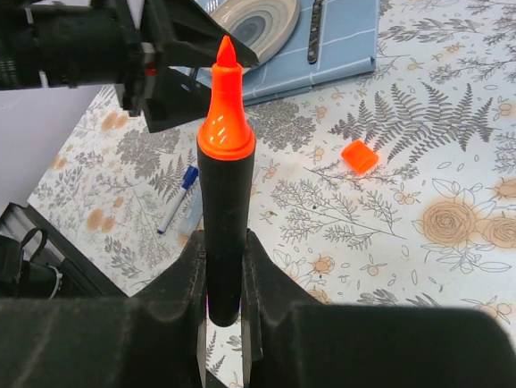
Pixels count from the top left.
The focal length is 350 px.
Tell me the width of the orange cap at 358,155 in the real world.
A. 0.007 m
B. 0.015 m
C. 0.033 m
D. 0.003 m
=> C
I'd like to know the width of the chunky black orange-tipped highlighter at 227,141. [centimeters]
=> 1.5 cm
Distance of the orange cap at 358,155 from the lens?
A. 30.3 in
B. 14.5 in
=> B
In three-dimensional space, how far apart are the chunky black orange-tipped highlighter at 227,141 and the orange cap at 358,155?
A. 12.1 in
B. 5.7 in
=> A
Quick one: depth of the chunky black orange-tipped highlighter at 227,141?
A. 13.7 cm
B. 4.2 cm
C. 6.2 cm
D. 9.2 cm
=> D
